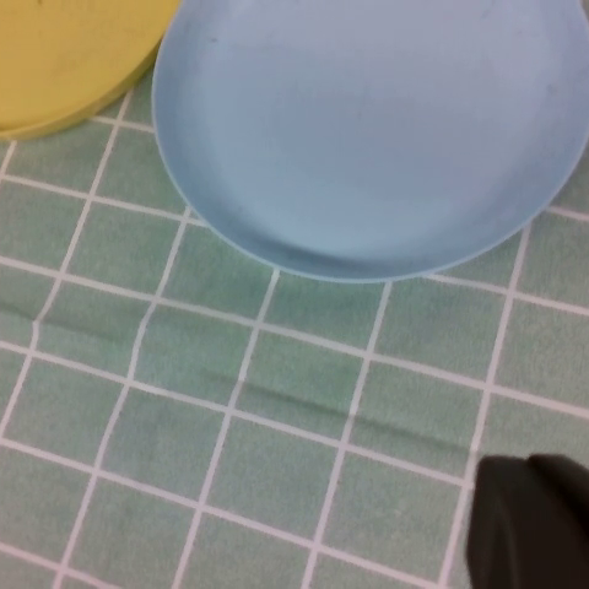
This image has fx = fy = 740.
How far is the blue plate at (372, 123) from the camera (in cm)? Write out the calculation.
True size ≈ 18.1 cm
Edges: (157, 141), (587, 141)
Size in pixels = 587 - 157 = 430 px
Distance = focal length × true size / size in pixels = 740 × 18.1 / 430 = 31.1 cm
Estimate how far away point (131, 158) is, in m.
0.353
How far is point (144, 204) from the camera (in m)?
0.346
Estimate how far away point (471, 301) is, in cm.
31.2
